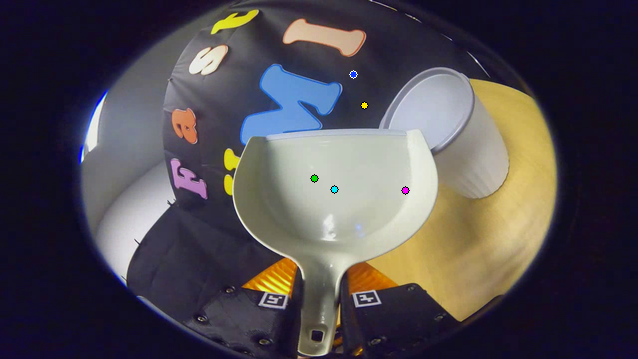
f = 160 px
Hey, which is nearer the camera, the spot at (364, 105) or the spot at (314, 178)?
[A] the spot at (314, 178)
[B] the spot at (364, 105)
A
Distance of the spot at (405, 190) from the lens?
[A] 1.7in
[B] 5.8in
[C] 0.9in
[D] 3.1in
B
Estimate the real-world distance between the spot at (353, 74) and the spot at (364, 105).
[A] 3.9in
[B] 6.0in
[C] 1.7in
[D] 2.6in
B
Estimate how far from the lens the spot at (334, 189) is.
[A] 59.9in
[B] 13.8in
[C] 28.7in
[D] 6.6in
D
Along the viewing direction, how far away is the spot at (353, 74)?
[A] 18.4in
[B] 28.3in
A
